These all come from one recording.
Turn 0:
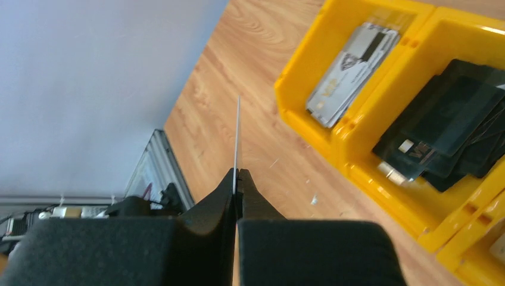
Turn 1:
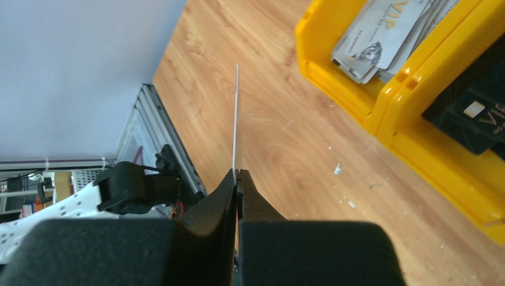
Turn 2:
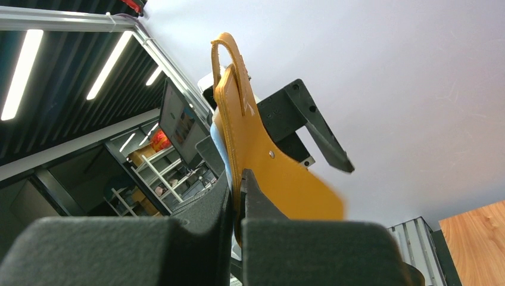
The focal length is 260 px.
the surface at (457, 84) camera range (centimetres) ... 52
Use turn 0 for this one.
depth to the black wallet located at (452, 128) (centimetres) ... 24
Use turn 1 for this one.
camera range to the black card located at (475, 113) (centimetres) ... 20
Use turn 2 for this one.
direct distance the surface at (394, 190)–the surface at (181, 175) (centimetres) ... 423
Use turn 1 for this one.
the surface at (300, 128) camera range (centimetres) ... 34
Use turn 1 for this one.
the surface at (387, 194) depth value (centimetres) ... 27
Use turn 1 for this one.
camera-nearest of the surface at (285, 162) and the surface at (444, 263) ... surface at (444, 263)
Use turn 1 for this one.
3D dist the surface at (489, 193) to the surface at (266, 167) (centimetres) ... 25
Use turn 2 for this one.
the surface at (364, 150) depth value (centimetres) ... 65
